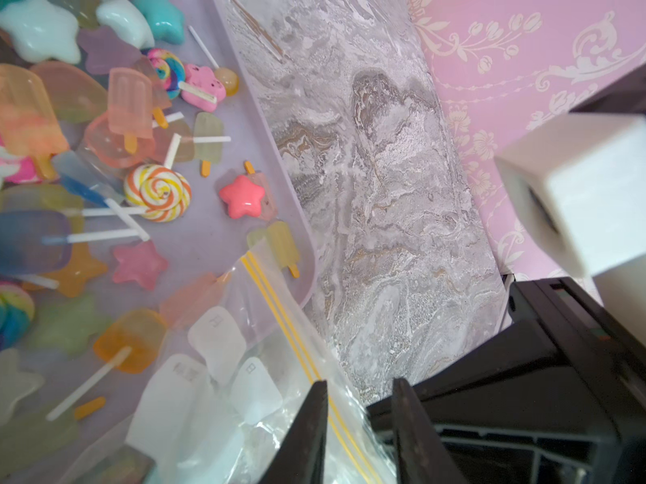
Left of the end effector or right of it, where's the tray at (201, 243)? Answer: left
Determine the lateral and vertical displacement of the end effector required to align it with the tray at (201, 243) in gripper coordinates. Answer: 8.4 cm left, then 2.1 cm up
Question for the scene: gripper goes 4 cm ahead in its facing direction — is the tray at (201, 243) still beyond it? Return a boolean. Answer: true
